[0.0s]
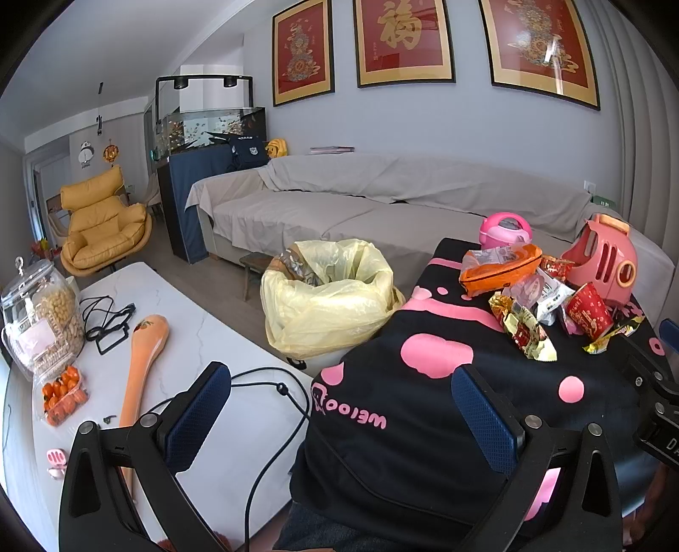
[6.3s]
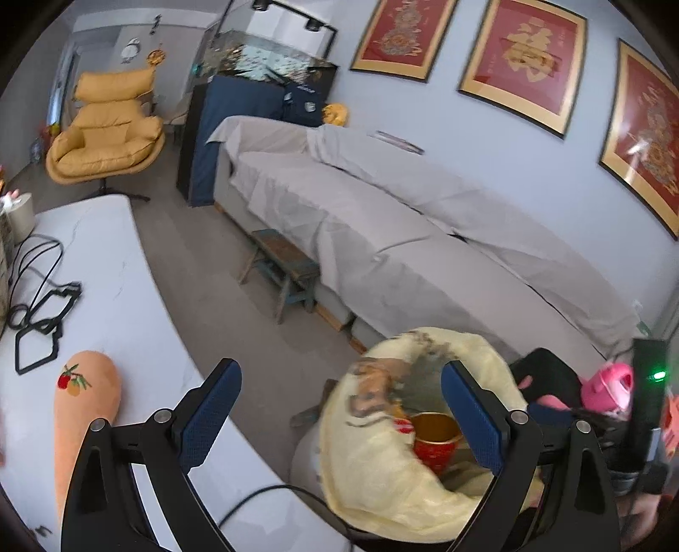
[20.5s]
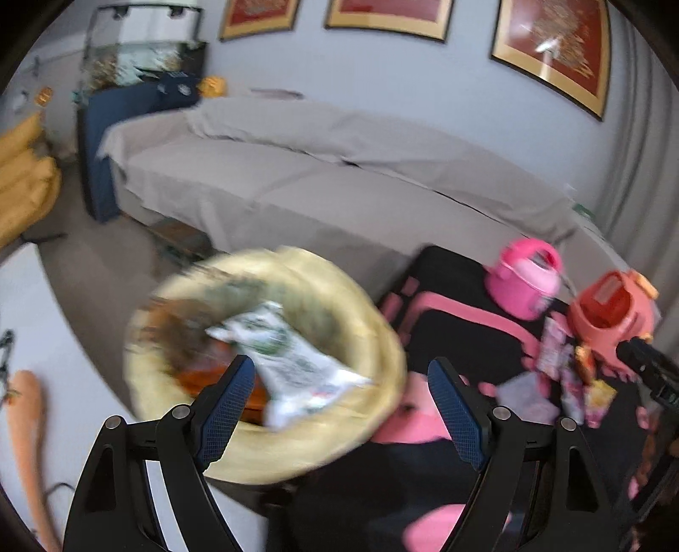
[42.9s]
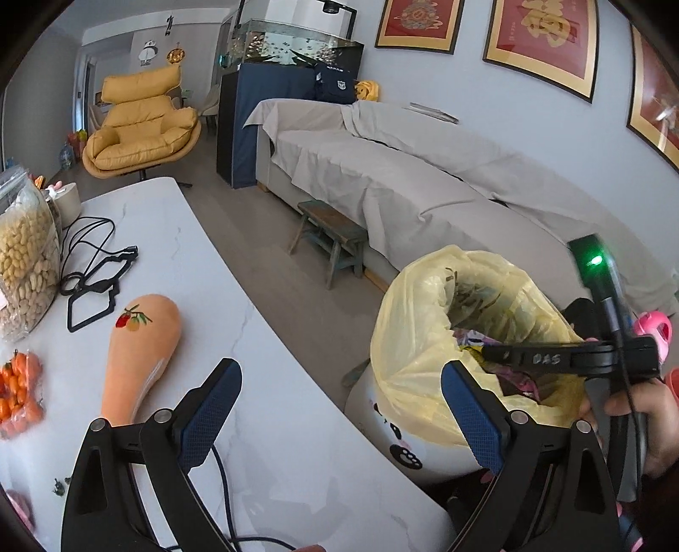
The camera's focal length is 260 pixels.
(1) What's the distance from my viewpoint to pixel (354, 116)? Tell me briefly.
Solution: The camera is 58.6 in from pixel (354, 116).
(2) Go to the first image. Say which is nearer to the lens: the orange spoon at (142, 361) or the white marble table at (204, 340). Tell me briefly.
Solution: The orange spoon is closer to the camera.
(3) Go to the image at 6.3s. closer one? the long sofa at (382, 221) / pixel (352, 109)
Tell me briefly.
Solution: The long sofa at (382, 221) is nearer the lens.
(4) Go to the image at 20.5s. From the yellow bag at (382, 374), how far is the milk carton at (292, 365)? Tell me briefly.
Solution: That's roughly 3.2 in.
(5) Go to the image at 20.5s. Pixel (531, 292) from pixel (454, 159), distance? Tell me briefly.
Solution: I get 33.9 in.
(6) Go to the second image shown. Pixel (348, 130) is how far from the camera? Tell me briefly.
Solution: Approximately 57.1 in.
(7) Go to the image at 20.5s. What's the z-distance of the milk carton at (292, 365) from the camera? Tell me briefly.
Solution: 8.2 in from the camera.
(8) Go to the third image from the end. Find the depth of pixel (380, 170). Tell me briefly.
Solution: Roughly 53.1 in from the viewpoint.
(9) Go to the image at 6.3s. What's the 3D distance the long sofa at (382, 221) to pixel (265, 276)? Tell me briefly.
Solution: Roughly 22.4 in in a straight line.
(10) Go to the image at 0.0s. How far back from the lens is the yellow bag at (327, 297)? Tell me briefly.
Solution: That's 15.1 in.
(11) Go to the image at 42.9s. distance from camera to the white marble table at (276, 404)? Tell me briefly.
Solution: That's 10.0 in.
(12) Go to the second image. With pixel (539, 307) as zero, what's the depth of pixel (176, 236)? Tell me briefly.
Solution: Roughly 15.1 in.
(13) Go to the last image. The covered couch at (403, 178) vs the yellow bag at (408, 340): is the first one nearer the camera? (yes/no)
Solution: no
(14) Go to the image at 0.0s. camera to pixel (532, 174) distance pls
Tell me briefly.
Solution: 36.0 in, roughly.
